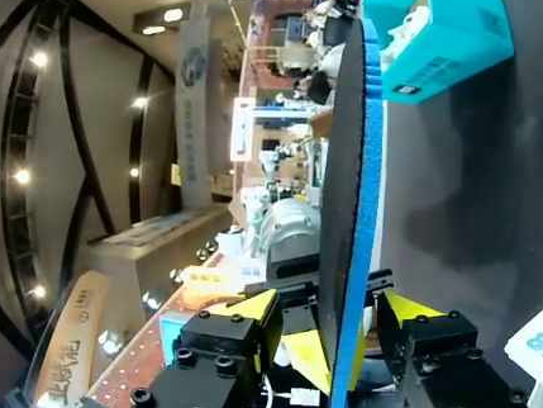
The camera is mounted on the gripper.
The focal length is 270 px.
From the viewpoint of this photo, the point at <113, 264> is 4.69 meters away.
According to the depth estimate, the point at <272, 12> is 5.05 meters from the camera.
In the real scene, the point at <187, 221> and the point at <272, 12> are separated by 5.59 meters, point to point.
